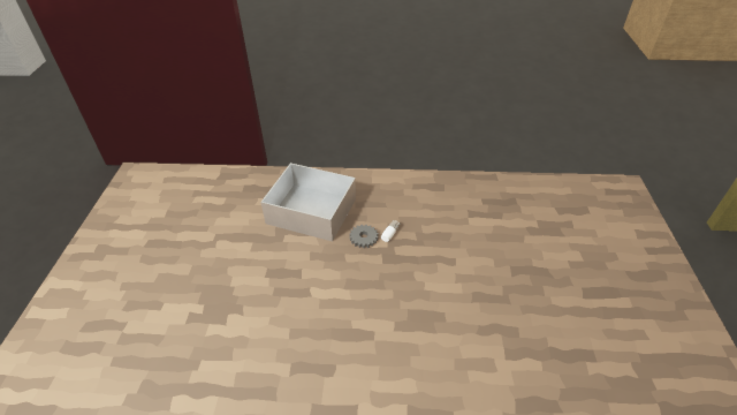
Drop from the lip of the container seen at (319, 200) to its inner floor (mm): 43
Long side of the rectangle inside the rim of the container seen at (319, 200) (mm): 106
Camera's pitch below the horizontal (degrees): 43
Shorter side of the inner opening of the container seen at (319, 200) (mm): 92
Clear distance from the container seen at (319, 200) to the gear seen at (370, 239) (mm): 19
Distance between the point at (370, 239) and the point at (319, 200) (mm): 120
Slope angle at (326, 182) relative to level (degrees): 90
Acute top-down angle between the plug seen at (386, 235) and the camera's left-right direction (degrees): 60
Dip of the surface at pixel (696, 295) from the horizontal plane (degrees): 0
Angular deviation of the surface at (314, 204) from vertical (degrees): 90
